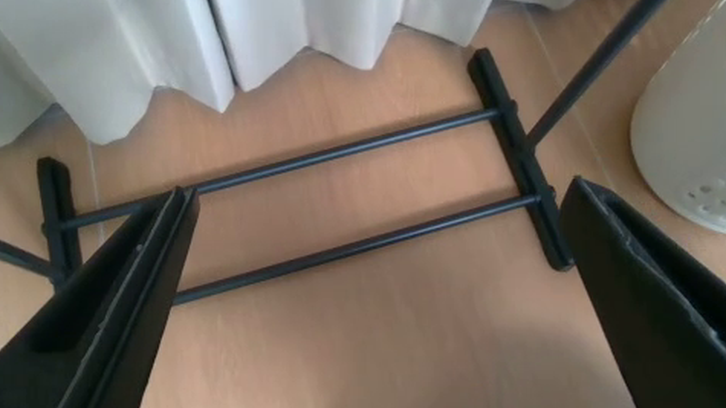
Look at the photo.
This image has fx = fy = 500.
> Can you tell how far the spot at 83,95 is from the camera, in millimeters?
683 millimeters
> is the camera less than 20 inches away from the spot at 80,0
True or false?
False
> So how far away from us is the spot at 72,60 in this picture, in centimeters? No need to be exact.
63 centimeters
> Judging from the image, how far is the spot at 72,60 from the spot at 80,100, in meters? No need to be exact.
0.07 meters
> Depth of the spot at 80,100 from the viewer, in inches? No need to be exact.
27 inches
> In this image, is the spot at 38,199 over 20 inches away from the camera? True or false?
True
